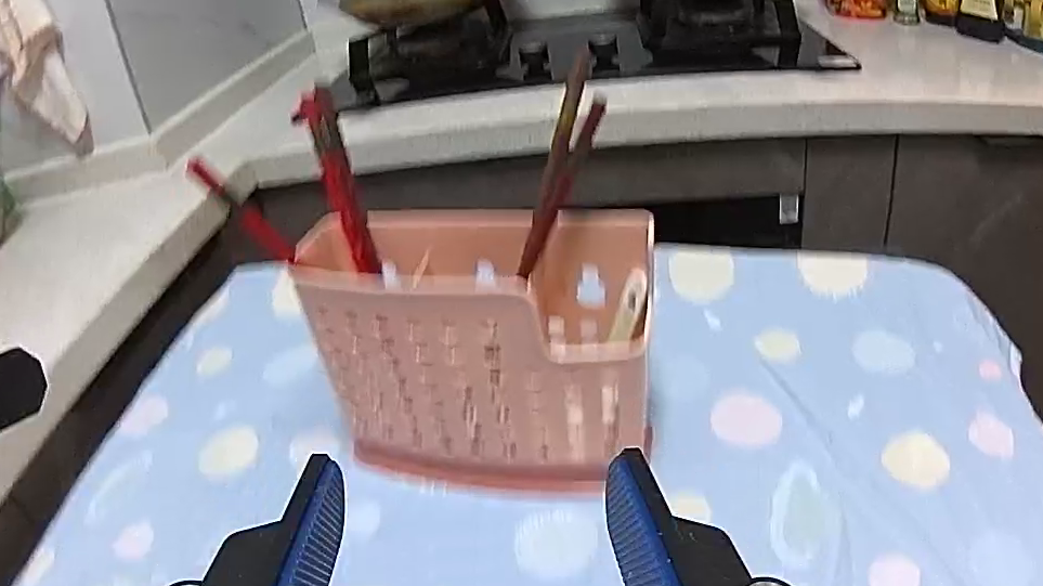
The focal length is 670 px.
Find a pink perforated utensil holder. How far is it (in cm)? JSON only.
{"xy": [467, 372], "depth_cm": 33.8}
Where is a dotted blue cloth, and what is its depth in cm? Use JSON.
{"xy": [839, 411], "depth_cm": 37.7}
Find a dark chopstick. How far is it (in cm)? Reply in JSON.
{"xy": [551, 206], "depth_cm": 32.1}
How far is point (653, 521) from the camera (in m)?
0.096
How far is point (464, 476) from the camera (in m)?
0.390
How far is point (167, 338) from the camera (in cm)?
63.0
